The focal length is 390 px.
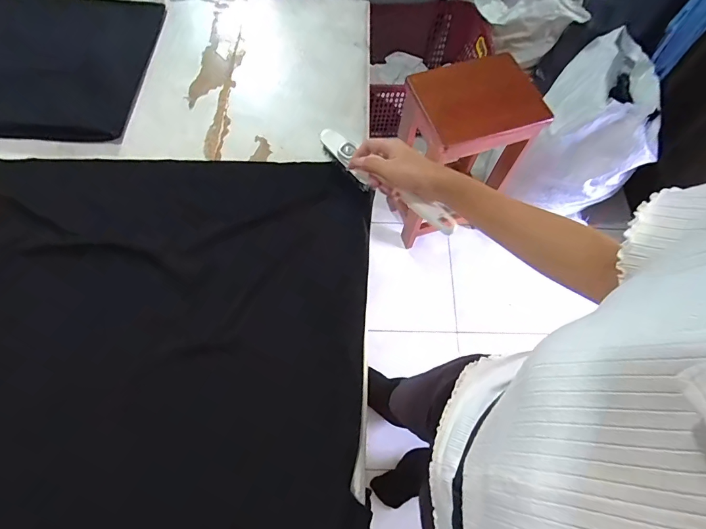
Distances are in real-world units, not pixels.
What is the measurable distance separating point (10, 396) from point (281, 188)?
405mm

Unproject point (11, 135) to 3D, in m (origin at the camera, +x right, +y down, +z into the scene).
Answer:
(-0.484, -0.183, 0.554)

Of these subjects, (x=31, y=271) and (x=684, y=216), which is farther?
(x=31, y=271)

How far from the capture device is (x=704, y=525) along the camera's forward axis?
14.8 centimetres

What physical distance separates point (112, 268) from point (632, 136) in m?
1.287

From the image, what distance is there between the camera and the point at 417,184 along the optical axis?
43.3 cm

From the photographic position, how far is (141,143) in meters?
0.561

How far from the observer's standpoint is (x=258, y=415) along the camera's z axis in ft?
1.847

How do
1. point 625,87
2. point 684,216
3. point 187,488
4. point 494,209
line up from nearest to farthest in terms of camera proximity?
point 684,216, point 494,209, point 187,488, point 625,87

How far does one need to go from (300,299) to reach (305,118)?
27.1cm

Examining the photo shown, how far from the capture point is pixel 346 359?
0.596 metres

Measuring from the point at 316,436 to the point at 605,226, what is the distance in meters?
1.337

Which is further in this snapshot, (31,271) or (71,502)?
(31,271)

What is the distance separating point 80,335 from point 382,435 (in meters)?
0.810

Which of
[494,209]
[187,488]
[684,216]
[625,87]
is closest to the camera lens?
[684,216]

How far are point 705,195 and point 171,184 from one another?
1.908 ft

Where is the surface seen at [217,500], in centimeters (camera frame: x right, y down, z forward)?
(-17.3, 30.1, 49.7)

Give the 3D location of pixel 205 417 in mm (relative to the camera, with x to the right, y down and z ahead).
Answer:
(-205, 212, 543)

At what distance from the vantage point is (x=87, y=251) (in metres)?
0.535

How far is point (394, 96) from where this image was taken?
1.341 metres

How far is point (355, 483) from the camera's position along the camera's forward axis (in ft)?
1.300

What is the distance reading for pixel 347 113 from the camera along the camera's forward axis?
58.7 cm
